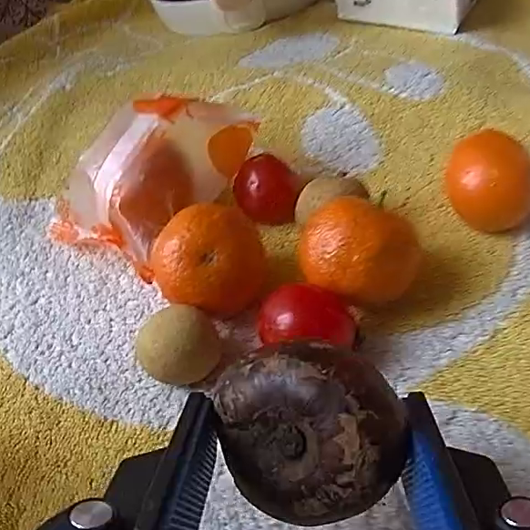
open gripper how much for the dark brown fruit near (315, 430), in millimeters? About 38 mm
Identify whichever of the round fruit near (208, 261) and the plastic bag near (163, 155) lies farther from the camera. The plastic bag
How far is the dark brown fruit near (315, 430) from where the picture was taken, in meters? About 0.104 m
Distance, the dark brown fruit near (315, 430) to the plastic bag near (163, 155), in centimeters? About 14.1 cm
